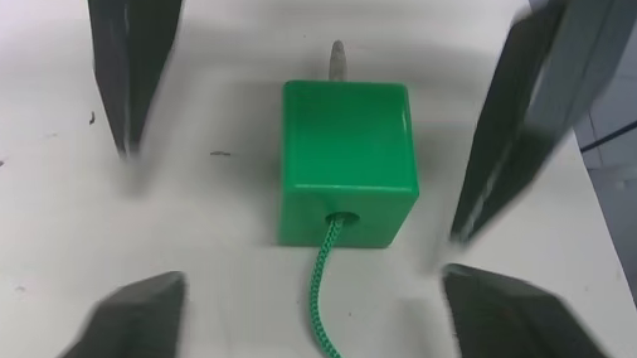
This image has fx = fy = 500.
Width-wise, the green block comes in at 1.1 in.
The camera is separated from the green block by 4.1 in.
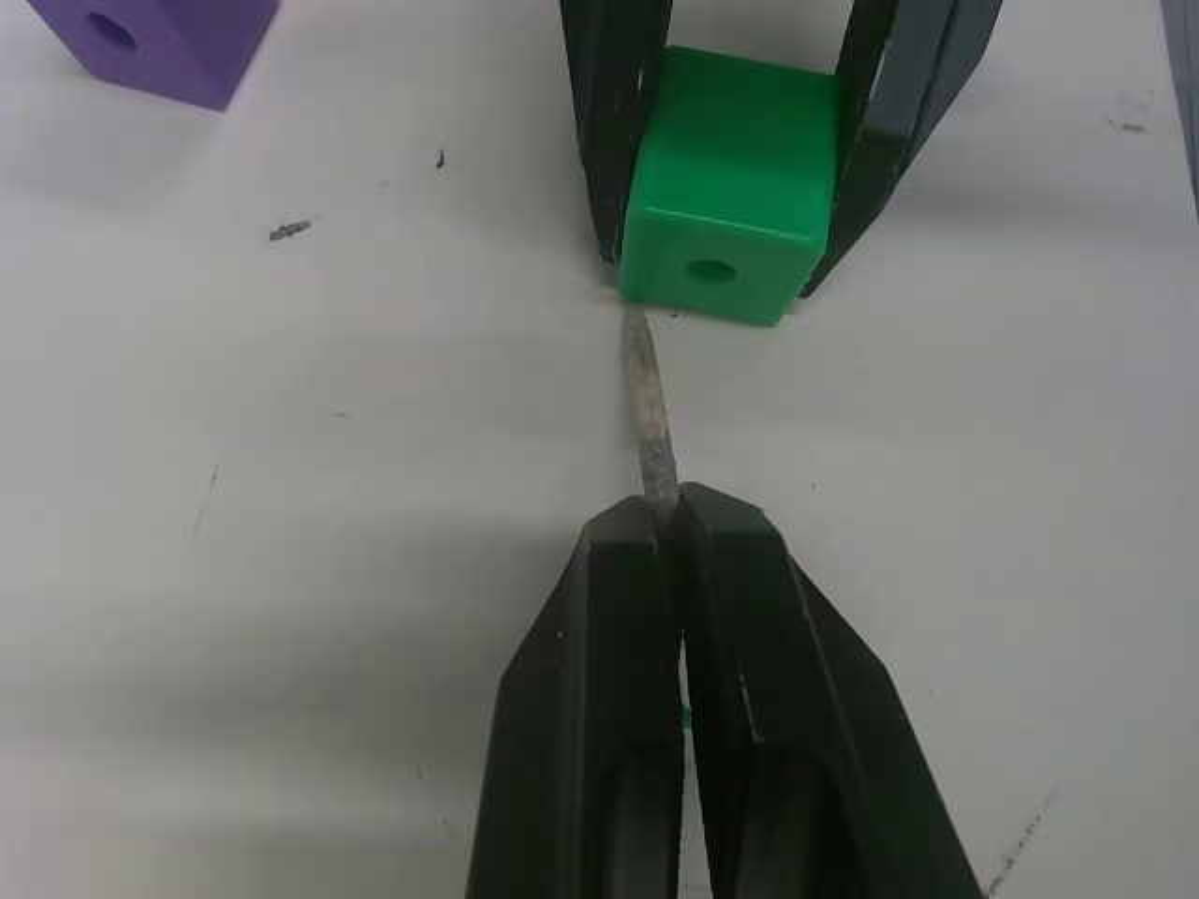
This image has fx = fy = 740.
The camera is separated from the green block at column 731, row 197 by 4.0 in.
